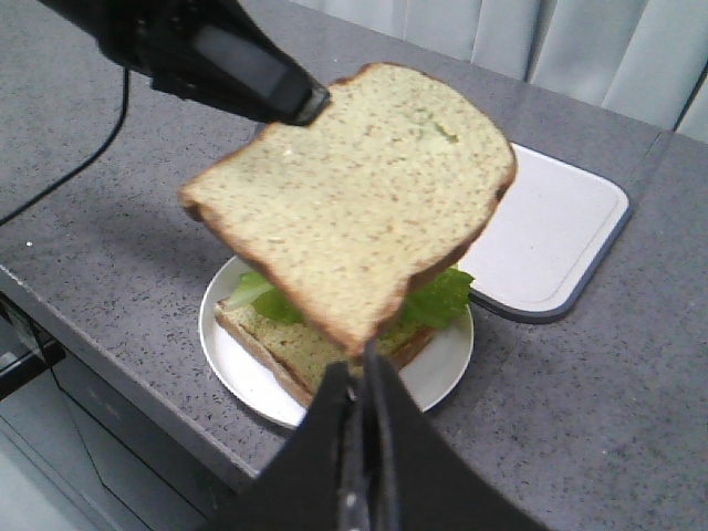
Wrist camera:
Q: Give me the depth of the spot at pixel (664,227). Round it.
A: 20 inches
Q: Work out which of the spot at pixel (315,335) and the spot at pixel (614,111) is closer to the camera.
A: The spot at pixel (315,335)
Q: Range to the spot at pixel (522,386)? Round it.
A: 14 inches
Q: From where this photo was taken, how far away is the spot at pixel (429,434)? Round it.
A: 3 inches
Q: So how far away from us is the spot at pixel (250,493) in this picture? Round it.
A: 3 inches
Q: Need depth of the spot at pixel (309,422) from the camera. Round it.
A: 3 inches
Q: I need the actual distance from the spot at pixel (522,386) to the spot at pixel (429,434), not the on-screen one. Round it.
A: 12 inches
